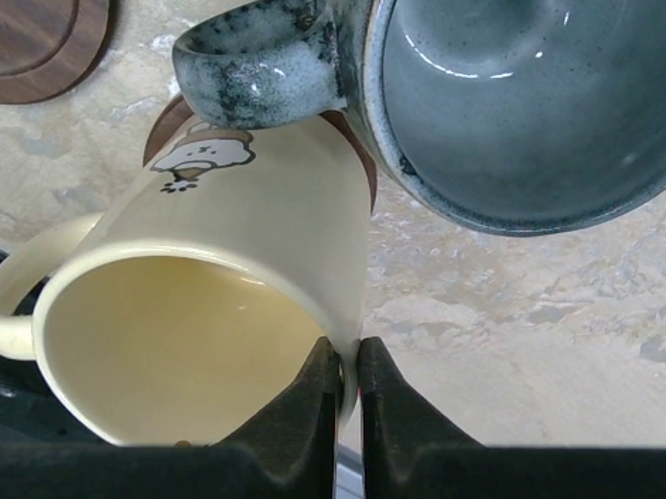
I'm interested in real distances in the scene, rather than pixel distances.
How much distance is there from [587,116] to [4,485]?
0.548ft

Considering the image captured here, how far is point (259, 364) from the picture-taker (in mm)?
180

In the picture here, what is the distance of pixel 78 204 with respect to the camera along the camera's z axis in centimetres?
23.0

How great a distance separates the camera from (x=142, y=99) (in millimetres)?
206

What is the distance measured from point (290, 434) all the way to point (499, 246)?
18.6 cm

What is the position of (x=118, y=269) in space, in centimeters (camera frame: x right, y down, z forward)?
(-5.9, 0.6, 15.4)

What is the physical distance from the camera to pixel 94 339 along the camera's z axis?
5.88 inches

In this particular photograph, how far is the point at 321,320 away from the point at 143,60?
127 millimetres

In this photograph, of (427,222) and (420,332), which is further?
(420,332)

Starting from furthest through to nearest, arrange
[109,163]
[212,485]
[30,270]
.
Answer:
[109,163]
[30,270]
[212,485]

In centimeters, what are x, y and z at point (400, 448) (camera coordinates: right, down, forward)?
(0.9, 2.7, 7.4)

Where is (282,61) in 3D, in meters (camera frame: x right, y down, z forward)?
(-0.010, -0.038, 0.117)

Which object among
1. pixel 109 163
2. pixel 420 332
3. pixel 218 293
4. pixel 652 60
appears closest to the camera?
pixel 652 60

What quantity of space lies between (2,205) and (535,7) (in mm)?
213

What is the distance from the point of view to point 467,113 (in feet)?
0.61

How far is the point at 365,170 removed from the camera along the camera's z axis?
8.18 inches

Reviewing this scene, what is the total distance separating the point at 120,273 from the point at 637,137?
140mm

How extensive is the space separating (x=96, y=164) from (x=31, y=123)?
0.03 meters

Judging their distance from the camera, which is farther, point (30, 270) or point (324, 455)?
point (30, 270)

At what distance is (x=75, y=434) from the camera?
301 millimetres

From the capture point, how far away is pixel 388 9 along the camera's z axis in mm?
102

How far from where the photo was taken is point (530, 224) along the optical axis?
0.13 meters

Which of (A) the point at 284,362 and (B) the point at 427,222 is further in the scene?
(B) the point at 427,222
